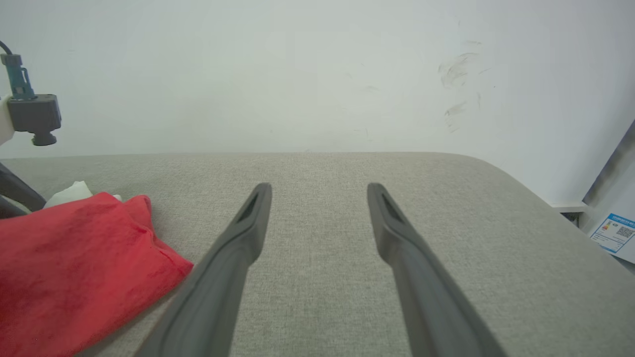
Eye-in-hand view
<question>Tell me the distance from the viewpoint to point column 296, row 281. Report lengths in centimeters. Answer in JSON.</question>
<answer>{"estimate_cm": 19.7}</answer>
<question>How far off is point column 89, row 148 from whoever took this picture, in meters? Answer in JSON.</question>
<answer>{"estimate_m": 0.608}</answer>
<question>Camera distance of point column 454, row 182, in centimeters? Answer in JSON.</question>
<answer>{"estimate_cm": 33.7}</answer>
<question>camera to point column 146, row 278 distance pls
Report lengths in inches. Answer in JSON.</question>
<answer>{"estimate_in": 6.6}</answer>
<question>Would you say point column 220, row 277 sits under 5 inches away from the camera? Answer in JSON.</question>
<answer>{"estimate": true}</answer>
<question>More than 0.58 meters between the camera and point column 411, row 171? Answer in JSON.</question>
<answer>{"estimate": false}</answer>
